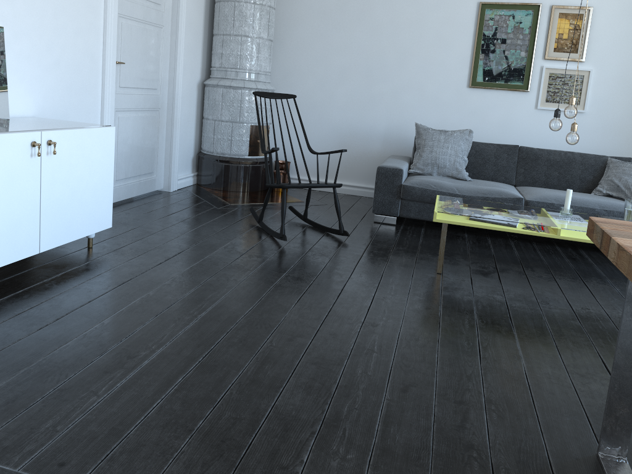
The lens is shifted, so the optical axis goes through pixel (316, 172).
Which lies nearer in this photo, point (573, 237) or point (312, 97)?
point (573, 237)

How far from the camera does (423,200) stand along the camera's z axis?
14.5 feet

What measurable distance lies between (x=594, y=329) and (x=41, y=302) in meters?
2.63

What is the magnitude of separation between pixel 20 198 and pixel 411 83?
3880 millimetres

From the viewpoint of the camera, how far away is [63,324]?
2.24 metres

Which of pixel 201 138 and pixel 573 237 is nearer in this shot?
pixel 573 237

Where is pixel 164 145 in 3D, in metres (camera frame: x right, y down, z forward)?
(-1.40, -0.25, 5.01)

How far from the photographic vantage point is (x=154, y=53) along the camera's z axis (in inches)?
183

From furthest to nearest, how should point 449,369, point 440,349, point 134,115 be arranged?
point 134,115
point 440,349
point 449,369

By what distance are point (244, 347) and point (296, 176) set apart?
376cm

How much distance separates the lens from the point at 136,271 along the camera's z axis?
115 inches

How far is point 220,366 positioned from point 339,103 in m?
3.97

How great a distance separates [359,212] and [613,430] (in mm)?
3320

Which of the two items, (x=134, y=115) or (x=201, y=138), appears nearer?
(x=134, y=115)

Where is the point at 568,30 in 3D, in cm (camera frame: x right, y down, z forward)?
(235, -132, 506)

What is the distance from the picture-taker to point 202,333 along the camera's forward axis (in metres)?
2.27

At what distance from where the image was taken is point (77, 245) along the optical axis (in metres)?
3.26

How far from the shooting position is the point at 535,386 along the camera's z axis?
2.08 meters

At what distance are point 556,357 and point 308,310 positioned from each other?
111 cm

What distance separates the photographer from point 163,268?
118 inches

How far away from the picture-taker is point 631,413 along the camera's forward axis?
1636mm

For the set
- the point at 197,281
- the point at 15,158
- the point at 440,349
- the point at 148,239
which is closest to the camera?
the point at 440,349

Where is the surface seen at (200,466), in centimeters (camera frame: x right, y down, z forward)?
(-31, 80, 148)
